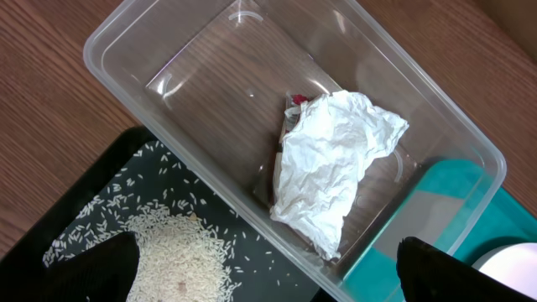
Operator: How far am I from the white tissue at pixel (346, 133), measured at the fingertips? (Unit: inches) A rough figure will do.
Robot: 8in
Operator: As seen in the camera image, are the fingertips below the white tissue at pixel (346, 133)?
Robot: yes
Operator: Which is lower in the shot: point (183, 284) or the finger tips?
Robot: point (183, 284)
